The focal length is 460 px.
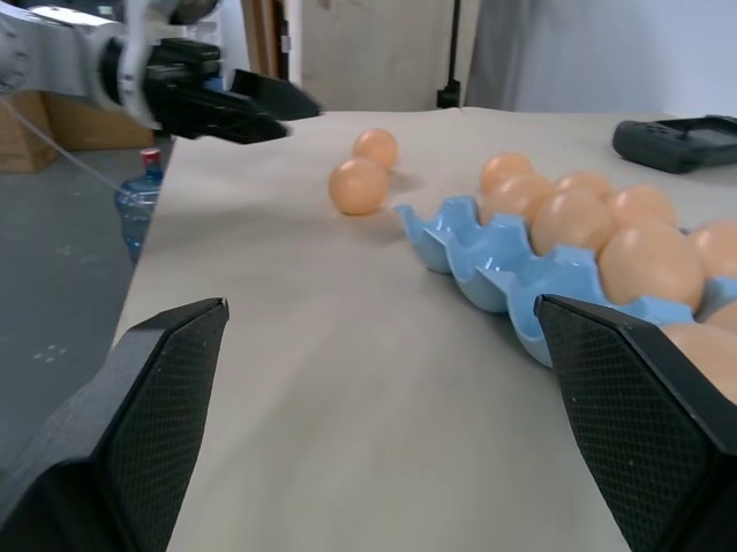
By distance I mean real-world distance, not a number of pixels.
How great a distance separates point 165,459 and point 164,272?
216 millimetres

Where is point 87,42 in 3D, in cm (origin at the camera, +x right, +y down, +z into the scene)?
(-18.0, -15.0, 28.6)

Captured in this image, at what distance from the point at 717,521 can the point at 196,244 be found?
28.6cm

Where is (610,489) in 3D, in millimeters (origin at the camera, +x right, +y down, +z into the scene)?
(40, 36, 76)

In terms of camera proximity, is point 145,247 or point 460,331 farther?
point 145,247

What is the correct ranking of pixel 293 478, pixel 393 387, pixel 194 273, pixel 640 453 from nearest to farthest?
pixel 640 453, pixel 293 478, pixel 393 387, pixel 194 273

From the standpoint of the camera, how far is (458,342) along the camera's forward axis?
22.6 cm

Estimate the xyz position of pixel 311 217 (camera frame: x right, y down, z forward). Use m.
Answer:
(-0.043, -0.045, 0.344)

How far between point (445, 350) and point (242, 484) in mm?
110

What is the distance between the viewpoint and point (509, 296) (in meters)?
0.206

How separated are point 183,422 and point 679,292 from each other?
214 millimetres

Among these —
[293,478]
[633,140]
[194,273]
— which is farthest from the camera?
[633,140]

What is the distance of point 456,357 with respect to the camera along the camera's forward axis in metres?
0.216

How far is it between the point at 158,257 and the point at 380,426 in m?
0.180

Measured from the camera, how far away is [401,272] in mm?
281

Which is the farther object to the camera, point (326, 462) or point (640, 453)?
point (326, 462)

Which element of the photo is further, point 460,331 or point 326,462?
point 460,331

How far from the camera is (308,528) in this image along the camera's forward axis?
0.459 ft

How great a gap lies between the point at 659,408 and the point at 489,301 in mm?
164

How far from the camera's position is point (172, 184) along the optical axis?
14.96 inches

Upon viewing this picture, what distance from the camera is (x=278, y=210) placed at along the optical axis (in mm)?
350

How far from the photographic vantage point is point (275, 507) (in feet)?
0.475

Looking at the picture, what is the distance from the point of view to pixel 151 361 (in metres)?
0.067
